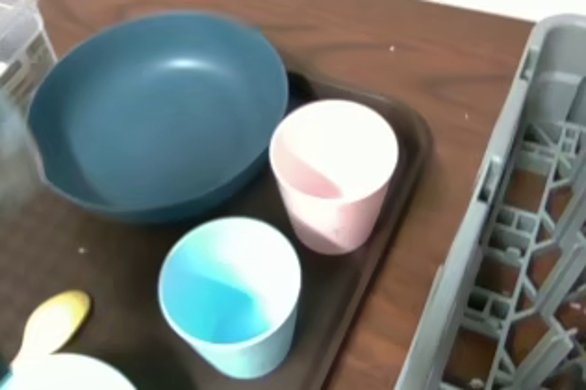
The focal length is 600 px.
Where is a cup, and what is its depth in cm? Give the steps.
Pixel: (332, 145)
Endpoints: (269, 152), (384, 194)
Apparent size = sqrt((384 - 269)^2 + (194 - 152)^2) = 122 px
True size ≈ 7.2 cm
Depth = focal length * true size / apparent size = 600 * 7.2 / 122 = 35.4 cm
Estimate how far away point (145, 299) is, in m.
0.41
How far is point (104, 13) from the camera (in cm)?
59.8
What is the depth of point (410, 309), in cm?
38.6
